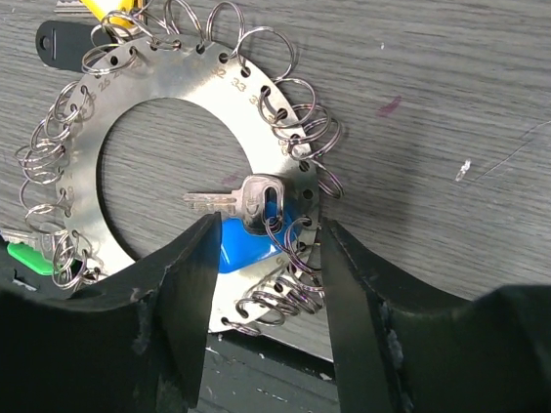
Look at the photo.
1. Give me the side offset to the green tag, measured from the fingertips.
left: 14.1cm
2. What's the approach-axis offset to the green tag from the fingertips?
2.5cm
